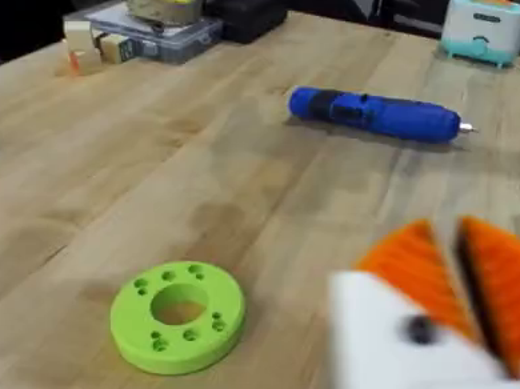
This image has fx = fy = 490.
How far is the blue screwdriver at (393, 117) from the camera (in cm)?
60.9
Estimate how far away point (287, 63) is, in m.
0.743
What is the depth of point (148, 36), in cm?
68.1
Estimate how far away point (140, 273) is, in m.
0.376
